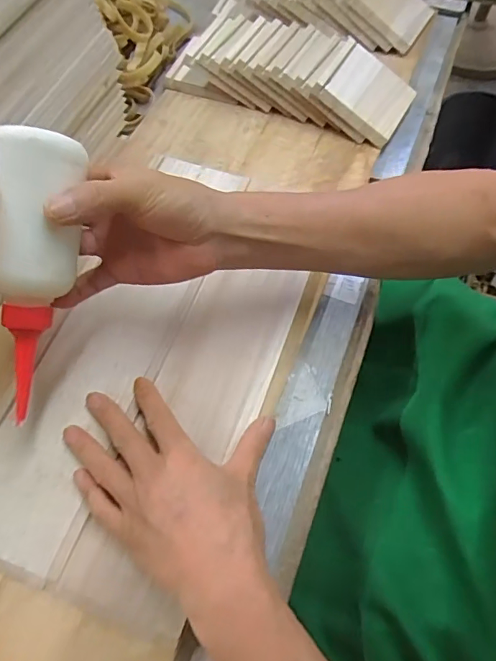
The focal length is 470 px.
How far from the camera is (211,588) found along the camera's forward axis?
0.26m

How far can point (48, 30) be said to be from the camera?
369 mm

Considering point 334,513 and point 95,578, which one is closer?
point 95,578

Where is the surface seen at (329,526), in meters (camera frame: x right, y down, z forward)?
(0.074, 0.178, 0.435)

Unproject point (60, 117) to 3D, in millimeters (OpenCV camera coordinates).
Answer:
(-168, -190, 404)

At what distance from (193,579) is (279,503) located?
0.10 metres

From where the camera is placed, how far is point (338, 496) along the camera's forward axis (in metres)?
0.45

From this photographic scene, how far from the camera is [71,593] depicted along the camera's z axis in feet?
1.01

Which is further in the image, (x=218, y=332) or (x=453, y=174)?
(x=218, y=332)

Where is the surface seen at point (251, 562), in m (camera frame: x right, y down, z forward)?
(0.001, 0.127, 0.261)

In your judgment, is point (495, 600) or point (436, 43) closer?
point (495, 600)

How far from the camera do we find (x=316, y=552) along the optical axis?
41.9cm

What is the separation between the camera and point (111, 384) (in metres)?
0.37

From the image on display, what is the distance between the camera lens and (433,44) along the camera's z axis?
587 millimetres

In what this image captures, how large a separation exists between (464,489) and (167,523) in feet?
0.77

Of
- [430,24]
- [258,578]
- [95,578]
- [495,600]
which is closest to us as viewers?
[258,578]

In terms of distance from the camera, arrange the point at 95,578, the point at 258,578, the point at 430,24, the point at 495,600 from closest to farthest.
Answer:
the point at 258,578 → the point at 95,578 → the point at 495,600 → the point at 430,24

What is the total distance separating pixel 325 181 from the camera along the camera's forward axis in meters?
0.47

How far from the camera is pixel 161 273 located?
31.7 cm

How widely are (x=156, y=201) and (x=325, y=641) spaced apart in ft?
1.19

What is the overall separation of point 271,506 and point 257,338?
0.429ft

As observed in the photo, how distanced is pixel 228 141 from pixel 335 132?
0.378 ft

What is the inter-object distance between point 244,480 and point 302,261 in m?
0.16
